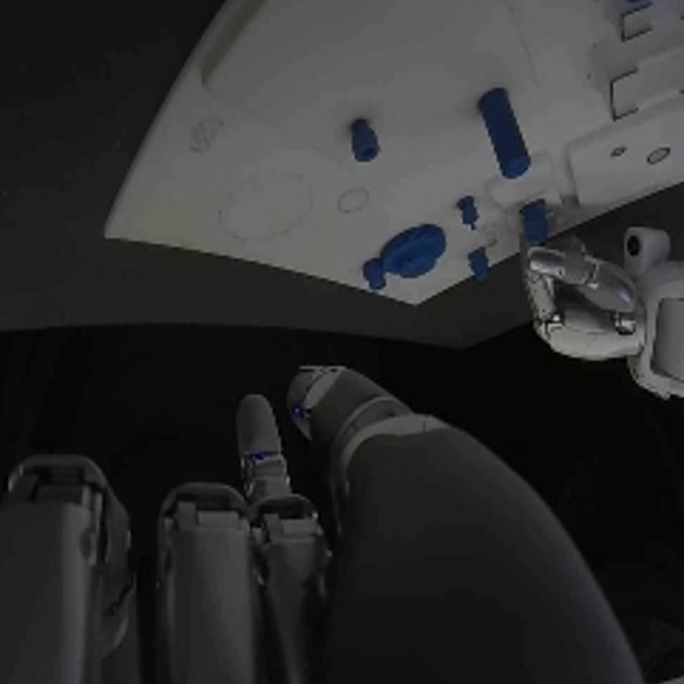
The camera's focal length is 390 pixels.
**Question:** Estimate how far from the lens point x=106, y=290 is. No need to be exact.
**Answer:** It's about 11 in away.

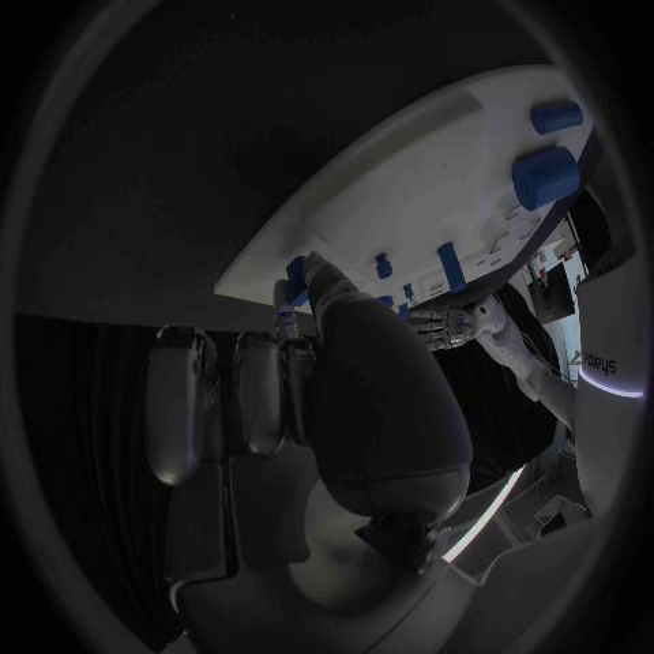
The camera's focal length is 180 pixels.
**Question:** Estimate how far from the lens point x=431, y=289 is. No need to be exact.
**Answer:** It's about 11 in away.

